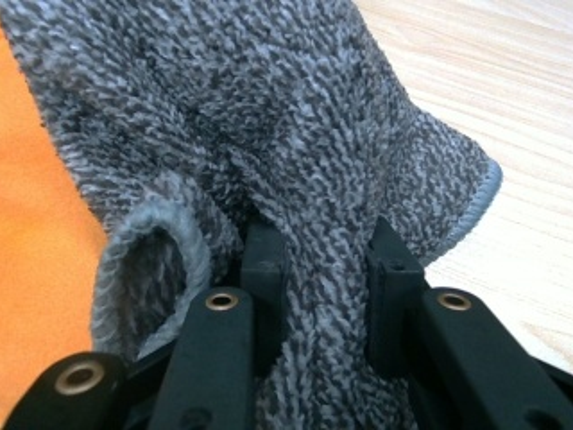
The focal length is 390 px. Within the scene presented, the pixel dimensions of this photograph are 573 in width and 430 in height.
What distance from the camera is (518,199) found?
0.20 m

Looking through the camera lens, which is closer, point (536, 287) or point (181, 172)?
point (181, 172)

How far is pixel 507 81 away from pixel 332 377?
24.0 cm

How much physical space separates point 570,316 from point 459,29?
195mm

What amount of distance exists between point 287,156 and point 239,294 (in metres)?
0.03

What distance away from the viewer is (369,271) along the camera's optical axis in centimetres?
8.1

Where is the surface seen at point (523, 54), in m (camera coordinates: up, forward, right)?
(0.106, 0.257, 0.156)

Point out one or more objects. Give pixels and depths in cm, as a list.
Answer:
- grey knit cloth (260, 115): 8.3 cm

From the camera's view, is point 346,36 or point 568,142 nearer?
point 346,36

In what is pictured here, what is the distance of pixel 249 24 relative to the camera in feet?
0.26

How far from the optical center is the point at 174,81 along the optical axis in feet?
0.26

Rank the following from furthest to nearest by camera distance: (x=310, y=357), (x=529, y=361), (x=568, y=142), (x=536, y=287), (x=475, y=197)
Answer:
(x=568, y=142)
(x=536, y=287)
(x=475, y=197)
(x=310, y=357)
(x=529, y=361)

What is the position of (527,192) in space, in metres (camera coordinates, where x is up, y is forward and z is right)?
(0.012, 0.203, 0.125)

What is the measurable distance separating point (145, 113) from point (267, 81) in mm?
25

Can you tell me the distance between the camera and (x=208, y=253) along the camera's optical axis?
85 millimetres

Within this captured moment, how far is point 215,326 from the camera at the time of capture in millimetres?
63

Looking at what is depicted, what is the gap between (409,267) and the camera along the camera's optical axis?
7.6 cm

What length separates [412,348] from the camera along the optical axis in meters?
0.07
